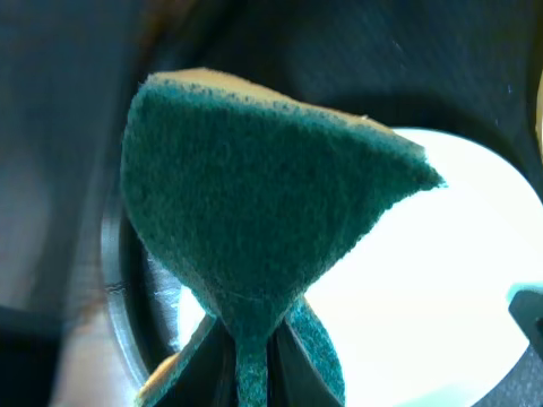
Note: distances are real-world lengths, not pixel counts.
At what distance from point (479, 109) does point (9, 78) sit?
0.21 meters

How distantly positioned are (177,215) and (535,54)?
18.2 cm

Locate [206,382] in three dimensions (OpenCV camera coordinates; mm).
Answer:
(-11, 31, 62)

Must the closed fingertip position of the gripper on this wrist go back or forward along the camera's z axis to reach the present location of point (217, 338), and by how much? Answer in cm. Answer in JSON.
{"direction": "back", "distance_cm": 1.8}

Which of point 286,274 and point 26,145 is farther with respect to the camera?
point 26,145

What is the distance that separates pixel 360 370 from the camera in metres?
0.22

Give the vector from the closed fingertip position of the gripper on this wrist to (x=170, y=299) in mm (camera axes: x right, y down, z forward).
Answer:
(-46, 16, 92)

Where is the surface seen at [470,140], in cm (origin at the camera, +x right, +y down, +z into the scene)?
(9.6, -3.0, 18.2)

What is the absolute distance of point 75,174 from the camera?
0.16 metres

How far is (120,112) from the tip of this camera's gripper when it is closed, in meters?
0.11

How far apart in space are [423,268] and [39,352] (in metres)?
0.21

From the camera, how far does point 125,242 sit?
0.17 m

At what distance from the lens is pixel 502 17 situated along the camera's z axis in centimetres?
16.6

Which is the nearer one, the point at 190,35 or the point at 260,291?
the point at 260,291

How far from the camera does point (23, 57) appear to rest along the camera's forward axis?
0.14 m

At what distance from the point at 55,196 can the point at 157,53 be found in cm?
8.0

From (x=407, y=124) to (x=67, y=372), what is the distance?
0.735ft

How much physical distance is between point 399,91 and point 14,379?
0.779 feet

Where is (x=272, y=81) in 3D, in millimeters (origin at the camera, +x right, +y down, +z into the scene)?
(0, -53, 160)

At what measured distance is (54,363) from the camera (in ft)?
0.64

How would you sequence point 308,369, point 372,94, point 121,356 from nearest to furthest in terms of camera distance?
point 308,369 < point 372,94 < point 121,356

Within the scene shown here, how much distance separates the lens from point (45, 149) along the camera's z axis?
15.6 cm

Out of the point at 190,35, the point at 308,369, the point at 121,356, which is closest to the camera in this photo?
the point at 308,369

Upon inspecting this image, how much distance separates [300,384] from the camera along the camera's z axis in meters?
0.06

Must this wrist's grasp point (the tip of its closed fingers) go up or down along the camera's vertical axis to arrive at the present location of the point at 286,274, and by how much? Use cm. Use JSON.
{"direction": "up", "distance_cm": 1.8}

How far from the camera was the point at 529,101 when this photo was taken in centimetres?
18.2

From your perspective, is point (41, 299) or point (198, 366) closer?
point (198, 366)
